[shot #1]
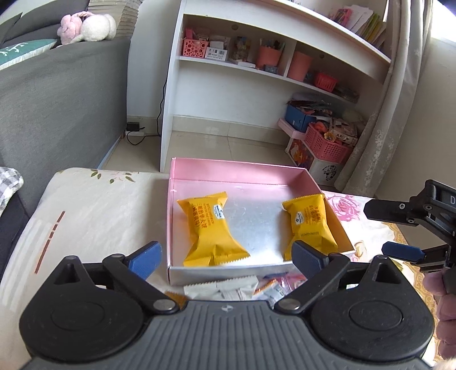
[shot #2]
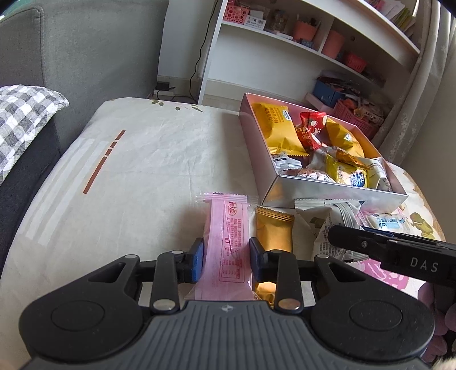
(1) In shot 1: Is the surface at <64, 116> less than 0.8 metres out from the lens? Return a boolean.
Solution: true
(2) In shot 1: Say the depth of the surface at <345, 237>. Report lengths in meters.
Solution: 0.268
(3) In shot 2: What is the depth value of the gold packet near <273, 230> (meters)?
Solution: 0.192
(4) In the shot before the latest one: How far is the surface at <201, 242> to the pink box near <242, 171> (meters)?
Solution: 0.176
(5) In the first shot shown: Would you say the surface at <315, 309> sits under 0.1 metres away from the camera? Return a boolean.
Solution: true
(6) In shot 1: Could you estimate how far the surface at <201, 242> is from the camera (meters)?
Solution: 0.223
